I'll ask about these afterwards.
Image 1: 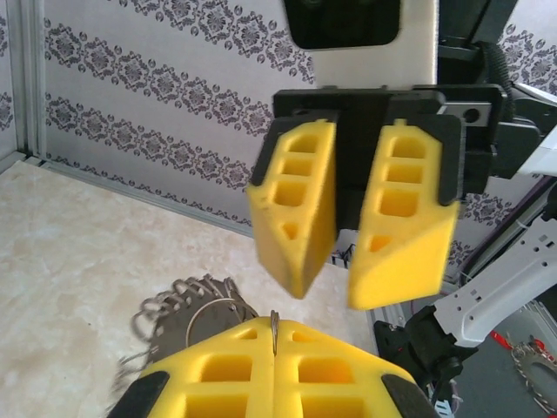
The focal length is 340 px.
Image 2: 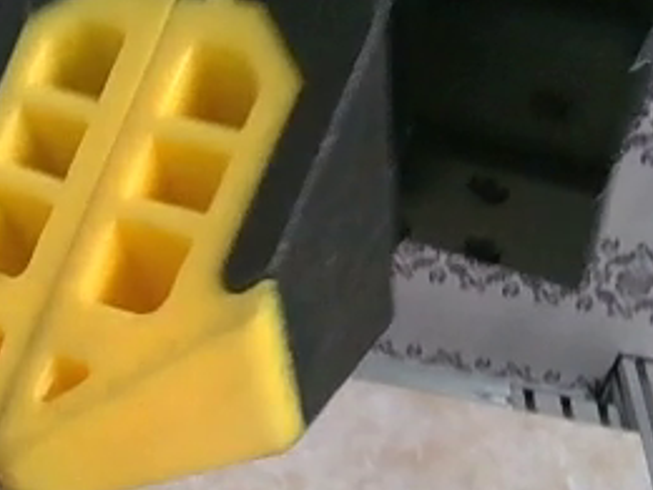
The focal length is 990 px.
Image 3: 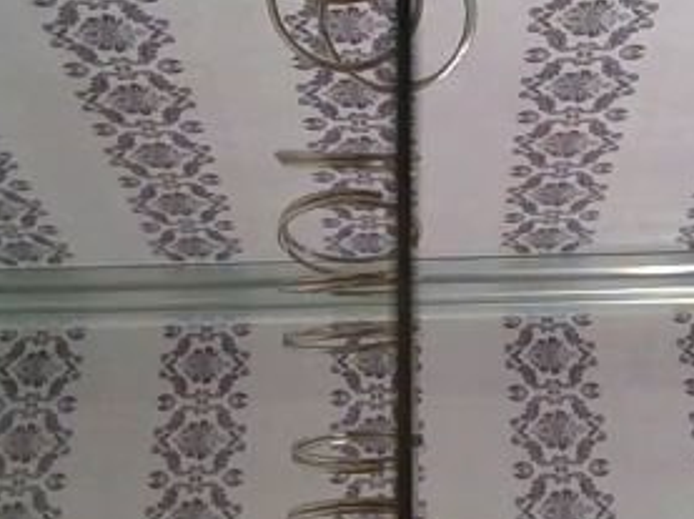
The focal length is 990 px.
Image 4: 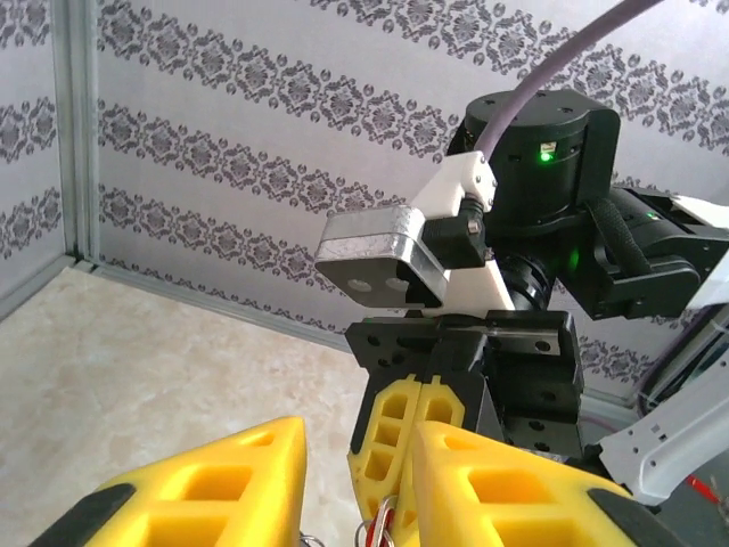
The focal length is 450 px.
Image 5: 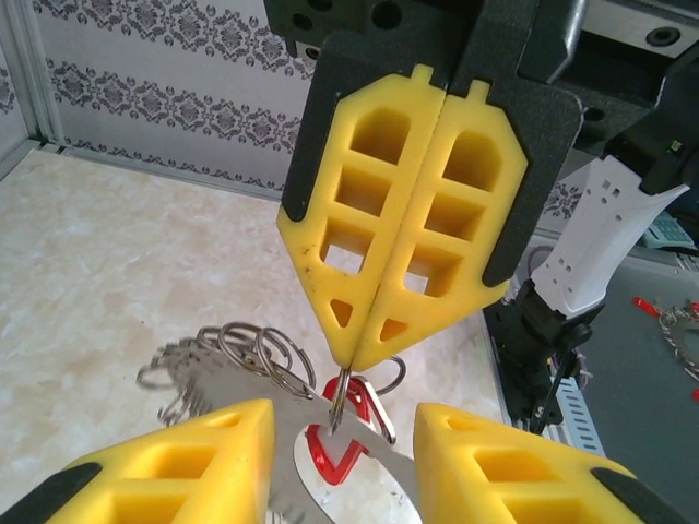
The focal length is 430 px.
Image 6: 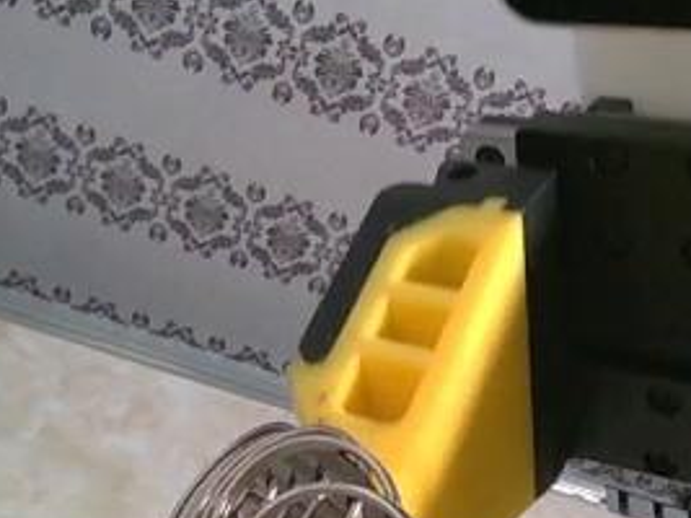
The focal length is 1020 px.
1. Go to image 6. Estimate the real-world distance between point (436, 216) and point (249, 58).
54.2 cm.
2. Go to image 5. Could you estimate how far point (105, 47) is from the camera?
63.3 cm.
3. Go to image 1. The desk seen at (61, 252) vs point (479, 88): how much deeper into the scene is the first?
38.1 cm.
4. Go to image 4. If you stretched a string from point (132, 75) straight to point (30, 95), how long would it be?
12.5 cm.
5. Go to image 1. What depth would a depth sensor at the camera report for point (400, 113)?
12.4 cm.
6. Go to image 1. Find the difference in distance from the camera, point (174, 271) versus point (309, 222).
46.5 cm.
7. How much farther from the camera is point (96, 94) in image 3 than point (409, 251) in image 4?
45.9 cm.
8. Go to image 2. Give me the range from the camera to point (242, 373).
11.3 cm.
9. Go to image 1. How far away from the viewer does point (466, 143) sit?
14.6 cm.
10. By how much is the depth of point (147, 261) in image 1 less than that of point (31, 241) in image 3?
20.5 cm.
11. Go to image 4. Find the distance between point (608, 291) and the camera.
23.1 cm.
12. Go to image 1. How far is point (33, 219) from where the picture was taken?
54.3 cm.
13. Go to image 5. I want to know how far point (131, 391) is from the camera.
43.9 cm.
